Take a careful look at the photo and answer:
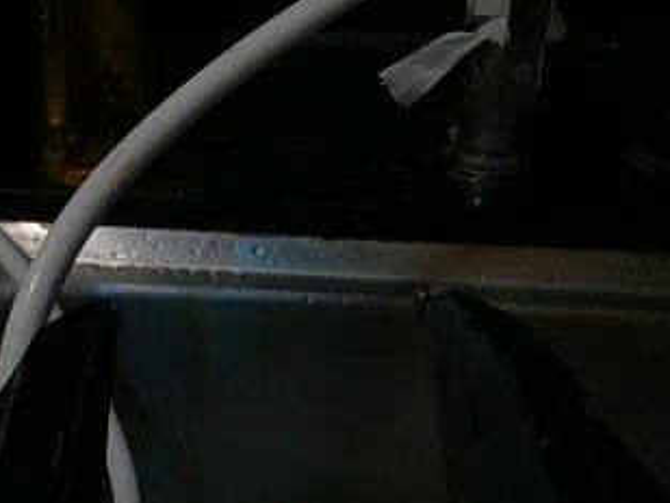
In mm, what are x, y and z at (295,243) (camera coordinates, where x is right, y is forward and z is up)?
(-18, 389, 4)

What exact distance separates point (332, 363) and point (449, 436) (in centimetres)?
28.6

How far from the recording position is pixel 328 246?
388mm

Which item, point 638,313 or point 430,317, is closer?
point 430,317

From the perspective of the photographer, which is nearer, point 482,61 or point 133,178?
point 133,178

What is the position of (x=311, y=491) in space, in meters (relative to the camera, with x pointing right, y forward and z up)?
(-0.012, 0.418, -0.112)

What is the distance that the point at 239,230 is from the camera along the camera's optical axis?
391 millimetres

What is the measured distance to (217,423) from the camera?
0.402 metres

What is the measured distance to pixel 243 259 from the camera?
386mm

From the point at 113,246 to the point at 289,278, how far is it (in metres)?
0.080

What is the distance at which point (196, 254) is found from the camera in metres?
0.384

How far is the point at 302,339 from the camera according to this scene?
384 mm

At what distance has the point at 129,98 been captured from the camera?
1.283ft

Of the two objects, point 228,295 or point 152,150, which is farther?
point 228,295

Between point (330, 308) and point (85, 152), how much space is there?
0.446 feet

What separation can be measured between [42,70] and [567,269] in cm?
24.6

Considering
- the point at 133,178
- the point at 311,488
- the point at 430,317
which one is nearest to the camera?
the point at 430,317

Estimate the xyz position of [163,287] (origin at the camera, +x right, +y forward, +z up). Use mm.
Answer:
(-75, 378, -16)

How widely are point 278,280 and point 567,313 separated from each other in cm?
12.0

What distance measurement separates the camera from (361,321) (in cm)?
38.0

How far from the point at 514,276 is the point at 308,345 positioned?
9.2 centimetres

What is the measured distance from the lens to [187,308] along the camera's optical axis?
1.247 ft

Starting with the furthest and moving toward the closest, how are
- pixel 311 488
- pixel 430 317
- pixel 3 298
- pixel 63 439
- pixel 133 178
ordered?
1. pixel 311 488
2. pixel 3 298
3. pixel 133 178
4. pixel 430 317
5. pixel 63 439
